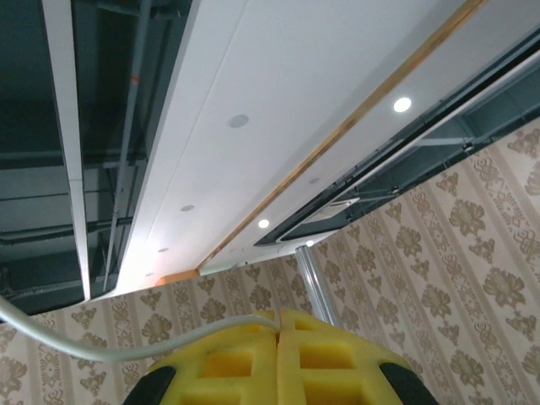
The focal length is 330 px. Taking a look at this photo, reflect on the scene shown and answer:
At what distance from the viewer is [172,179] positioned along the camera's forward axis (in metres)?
2.657

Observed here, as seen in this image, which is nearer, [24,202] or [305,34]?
[305,34]

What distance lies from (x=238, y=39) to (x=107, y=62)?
4.575ft

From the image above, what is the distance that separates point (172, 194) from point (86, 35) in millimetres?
1338

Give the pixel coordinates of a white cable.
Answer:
(126, 351)

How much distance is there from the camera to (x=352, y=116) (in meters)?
2.650

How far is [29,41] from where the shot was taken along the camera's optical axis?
2.105 m

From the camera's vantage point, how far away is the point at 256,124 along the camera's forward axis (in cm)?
231.1

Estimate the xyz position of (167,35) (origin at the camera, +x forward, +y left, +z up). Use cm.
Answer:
(208.5, 67.0, 106.2)

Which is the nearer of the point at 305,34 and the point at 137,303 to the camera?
the point at 137,303

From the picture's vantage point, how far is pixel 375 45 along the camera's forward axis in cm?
193.0

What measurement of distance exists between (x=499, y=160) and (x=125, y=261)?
4448mm

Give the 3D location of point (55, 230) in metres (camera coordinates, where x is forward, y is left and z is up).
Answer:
(3.328, 2.216, -0.291)

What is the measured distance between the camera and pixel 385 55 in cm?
205.0

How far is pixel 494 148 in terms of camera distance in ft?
1.829

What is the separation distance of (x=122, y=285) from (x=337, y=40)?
5015 mm

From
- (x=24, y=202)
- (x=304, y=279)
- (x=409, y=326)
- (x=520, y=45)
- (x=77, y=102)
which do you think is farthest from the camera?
(x=24, y=202)

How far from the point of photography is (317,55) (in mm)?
1838
